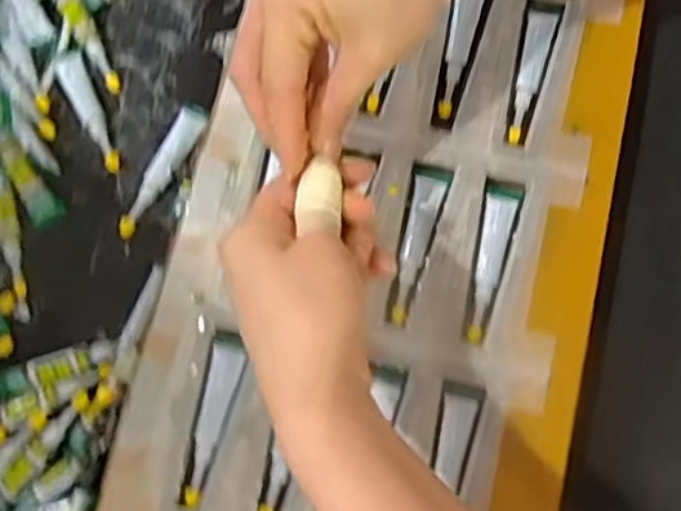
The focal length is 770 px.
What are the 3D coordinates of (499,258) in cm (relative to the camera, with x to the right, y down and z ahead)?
(8.6, 0.2, 41.0)

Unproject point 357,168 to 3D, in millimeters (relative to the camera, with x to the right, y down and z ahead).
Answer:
(9, -41, 362)

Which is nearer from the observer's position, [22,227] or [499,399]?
[499,399]

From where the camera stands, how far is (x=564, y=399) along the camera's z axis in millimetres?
394

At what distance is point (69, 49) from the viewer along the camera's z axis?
49.3cm

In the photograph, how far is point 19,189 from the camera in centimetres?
47.8

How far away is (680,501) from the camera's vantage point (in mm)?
417

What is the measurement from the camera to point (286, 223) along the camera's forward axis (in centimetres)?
34.2

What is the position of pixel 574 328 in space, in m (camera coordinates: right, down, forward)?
(0.124, 0.038, 0.399)

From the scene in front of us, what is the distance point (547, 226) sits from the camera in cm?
41.0

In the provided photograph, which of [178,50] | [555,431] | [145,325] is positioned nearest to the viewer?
[555,431]

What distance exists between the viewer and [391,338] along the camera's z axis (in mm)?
411

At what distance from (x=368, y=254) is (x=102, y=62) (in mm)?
247

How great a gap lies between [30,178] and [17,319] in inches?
3.22

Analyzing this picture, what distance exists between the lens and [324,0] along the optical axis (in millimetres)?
313

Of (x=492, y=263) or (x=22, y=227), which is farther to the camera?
(x=22, y=227)

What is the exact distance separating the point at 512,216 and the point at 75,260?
0.837 feet

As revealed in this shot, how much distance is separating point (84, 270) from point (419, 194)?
0.663ft

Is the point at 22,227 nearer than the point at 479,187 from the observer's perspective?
No

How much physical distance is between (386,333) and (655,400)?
155 millimetres

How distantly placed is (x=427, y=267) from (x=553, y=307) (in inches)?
2.76

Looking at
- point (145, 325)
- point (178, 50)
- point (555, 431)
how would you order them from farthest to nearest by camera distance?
1. point (178, 50)
2. point (145, 325)
3. point (555, 431)

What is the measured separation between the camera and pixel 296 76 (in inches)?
12.78
